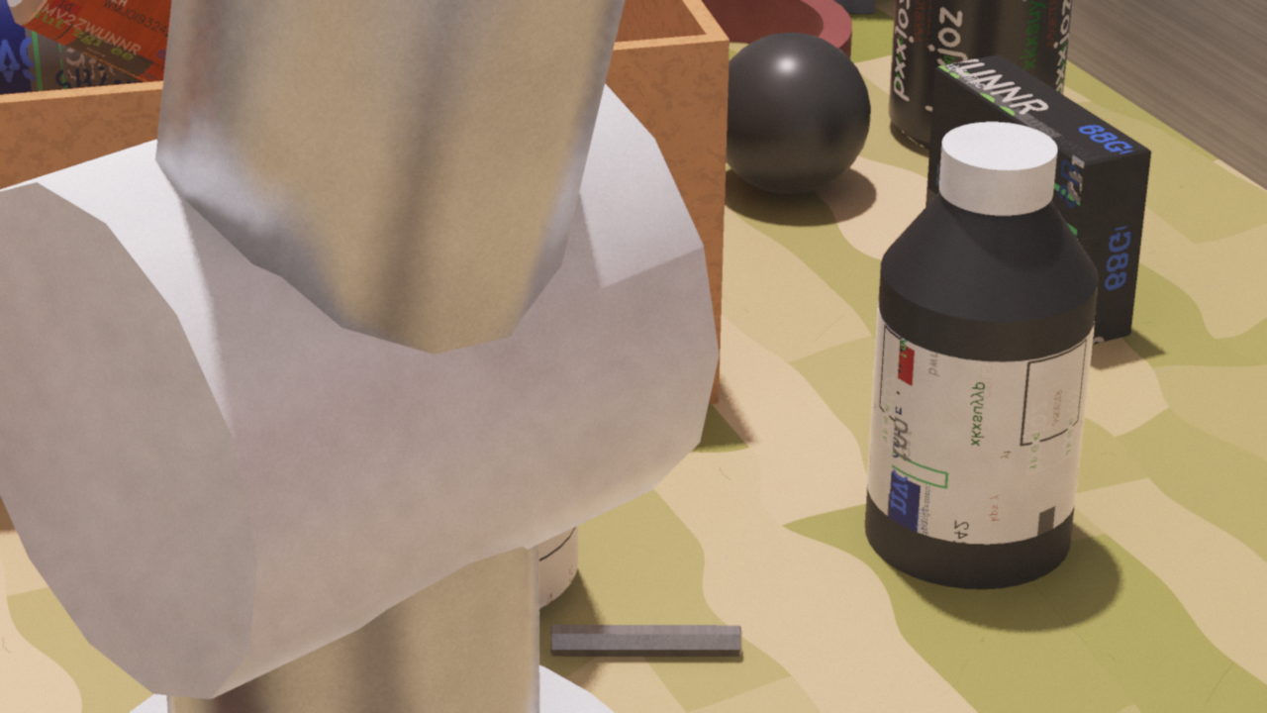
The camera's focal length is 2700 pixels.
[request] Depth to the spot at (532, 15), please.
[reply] That's 455 mm.
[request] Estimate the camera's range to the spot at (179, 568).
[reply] The depth is 505 mm.
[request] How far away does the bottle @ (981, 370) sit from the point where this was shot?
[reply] 709 mm from the camera.
